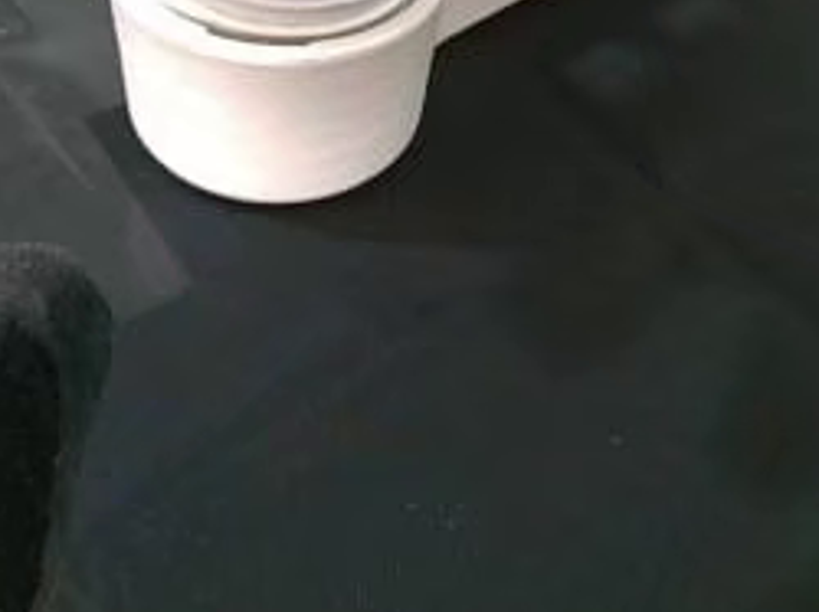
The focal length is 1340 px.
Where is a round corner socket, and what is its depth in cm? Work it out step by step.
Pixel: (247, 119)
Opposite edges: (127, 107), (432, 62)
Apparent span = √((432 - 127)² + (107 - 62)²) = 308 px
Actual span ≈ 6.4 cm
Distance = focal length × actual span / apparent span = 1340 × 6.4 / 308 = 27.8 cm
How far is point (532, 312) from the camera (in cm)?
26.0
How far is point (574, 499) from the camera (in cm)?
23.4
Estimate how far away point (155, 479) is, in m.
0.23
